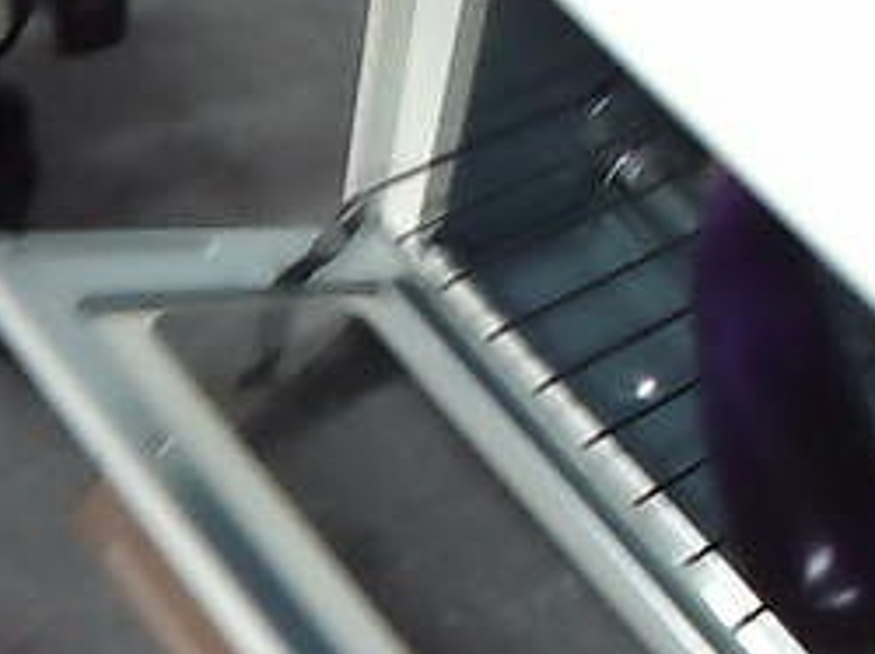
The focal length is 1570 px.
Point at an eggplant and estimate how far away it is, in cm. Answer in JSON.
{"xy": [810, 498], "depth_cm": 45.6}
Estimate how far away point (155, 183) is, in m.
0.602
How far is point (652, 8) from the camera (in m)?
0.414
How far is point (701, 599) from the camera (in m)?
0.495
